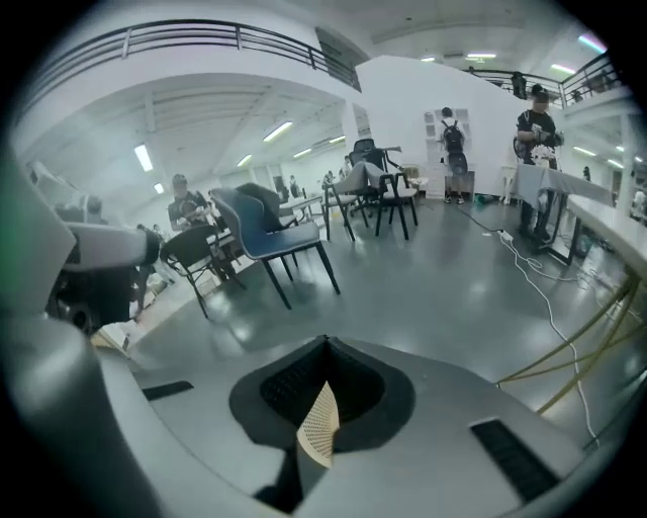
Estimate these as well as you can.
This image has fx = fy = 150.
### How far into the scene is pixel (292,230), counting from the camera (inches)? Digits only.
41.0

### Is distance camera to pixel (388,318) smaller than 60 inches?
Yes.

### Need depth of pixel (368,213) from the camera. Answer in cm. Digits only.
254.1

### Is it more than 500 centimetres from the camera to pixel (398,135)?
No.

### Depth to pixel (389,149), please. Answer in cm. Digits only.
231.0

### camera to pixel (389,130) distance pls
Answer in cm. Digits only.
292.0

